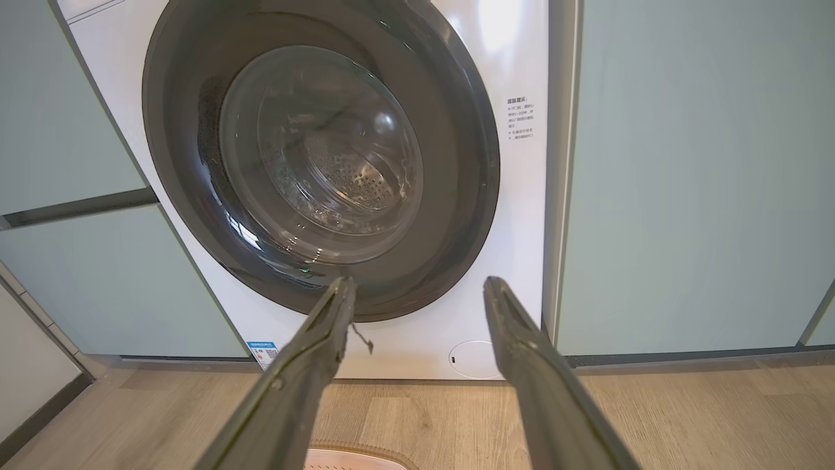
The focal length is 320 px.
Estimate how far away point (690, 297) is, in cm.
48.9
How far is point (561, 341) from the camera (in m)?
0.564
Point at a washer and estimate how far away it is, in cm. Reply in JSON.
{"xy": [331, 123], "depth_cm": 43.7}
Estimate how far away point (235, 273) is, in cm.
52.4
